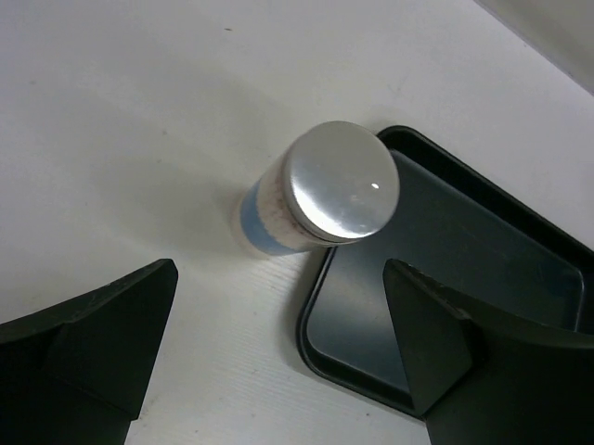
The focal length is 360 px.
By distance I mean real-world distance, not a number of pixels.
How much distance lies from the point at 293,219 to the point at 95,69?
8.82 inches

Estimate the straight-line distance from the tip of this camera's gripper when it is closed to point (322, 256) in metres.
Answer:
0.175

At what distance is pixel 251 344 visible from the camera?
291 mm

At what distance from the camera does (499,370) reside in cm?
6.6

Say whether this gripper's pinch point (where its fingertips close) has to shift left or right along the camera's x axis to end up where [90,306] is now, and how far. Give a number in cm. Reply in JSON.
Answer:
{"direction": "left", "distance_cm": 4.8}

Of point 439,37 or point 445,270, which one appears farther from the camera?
point 439,37

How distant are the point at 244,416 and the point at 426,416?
0.214 meters

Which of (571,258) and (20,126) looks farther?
(571,258)

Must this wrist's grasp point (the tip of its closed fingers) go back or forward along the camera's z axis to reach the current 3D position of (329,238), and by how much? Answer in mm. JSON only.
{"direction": "forward", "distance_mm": 24}

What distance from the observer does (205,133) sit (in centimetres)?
30.3

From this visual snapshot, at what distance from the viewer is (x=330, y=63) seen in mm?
353

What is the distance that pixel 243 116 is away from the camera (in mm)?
316

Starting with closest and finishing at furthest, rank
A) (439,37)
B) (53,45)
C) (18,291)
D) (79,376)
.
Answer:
1. (79,376)
2. (18,291)
3. (53,45)
4. (439,37)

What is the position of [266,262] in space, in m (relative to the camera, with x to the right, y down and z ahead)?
(-0.020, 0.030, 0.304)

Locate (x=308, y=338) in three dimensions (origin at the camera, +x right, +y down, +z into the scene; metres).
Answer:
(0.016, 0.094, 0.305)

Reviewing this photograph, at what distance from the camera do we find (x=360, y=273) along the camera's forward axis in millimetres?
330

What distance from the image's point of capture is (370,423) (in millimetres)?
315

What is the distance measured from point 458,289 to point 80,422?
356mm

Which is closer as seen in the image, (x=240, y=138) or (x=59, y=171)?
(x=59, y=171)

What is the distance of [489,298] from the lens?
0.376 metres

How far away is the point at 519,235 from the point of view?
40.2 centimetres

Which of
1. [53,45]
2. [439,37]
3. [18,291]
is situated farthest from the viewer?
[439,37]

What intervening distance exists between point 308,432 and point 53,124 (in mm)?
313

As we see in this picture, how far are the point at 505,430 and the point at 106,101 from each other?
0.313 metres

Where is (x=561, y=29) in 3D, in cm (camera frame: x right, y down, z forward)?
(33.8, -24.8, 44.7)

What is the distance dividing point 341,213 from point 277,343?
0.169 metres

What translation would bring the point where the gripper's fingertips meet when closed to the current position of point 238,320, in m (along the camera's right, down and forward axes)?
(-0.037, 0.058, 0.141)
